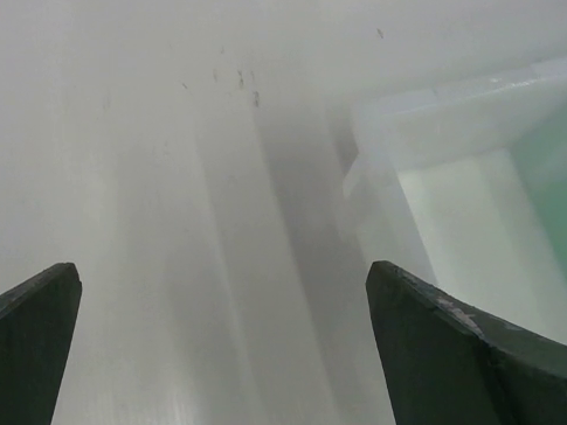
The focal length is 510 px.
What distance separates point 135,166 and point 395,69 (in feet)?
0.55

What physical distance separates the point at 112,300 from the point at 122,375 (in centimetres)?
3.8

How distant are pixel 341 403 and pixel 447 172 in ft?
0.46

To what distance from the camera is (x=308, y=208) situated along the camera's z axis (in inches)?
11.05

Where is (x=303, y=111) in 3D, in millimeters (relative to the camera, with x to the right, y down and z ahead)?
(11, -59, 299)

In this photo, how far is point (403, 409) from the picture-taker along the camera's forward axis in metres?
0.12

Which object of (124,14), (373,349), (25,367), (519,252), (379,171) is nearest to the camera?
(25,367)

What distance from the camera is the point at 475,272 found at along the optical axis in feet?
0.91

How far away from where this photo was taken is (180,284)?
0.26 metres

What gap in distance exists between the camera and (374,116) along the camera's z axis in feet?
0.70

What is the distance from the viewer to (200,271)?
0.27 metres

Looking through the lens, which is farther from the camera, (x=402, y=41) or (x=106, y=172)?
(x=402, y=41)

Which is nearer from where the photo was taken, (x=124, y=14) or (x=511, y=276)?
(x=511, y=276)

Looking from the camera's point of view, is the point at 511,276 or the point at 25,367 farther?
the point at 511,276

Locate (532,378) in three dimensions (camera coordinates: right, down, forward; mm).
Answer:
(34, 23, 74)

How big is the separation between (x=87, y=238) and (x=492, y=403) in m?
0.23

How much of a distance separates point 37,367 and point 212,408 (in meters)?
0.15

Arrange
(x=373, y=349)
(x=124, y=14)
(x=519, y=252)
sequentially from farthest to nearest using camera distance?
(x=124, y=14) → (x=519, y=252) → (x=373, y=349)

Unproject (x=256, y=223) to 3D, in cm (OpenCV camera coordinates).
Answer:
(-1.5, 0.6, 27.6)

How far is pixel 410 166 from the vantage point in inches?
11.32

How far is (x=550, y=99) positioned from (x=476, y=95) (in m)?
0.05

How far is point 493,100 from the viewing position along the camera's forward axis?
0.749 ft

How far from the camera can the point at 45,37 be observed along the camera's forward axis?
0.986ft
